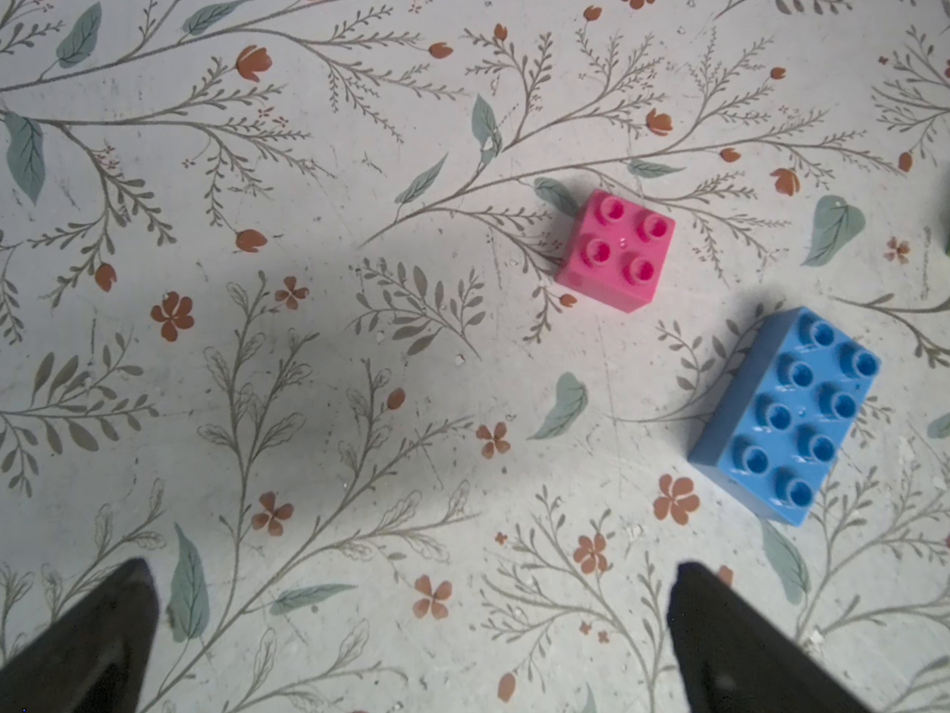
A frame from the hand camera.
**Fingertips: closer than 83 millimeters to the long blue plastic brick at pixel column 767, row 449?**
no

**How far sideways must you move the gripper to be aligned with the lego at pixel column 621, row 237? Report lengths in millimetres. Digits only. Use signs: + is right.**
+72

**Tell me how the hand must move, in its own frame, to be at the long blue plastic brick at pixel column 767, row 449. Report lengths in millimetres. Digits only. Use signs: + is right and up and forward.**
[+115, -30, +68]

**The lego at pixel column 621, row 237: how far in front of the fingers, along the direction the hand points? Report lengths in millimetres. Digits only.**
112

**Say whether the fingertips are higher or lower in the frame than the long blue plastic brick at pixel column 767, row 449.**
lower

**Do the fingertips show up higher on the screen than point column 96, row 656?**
yes

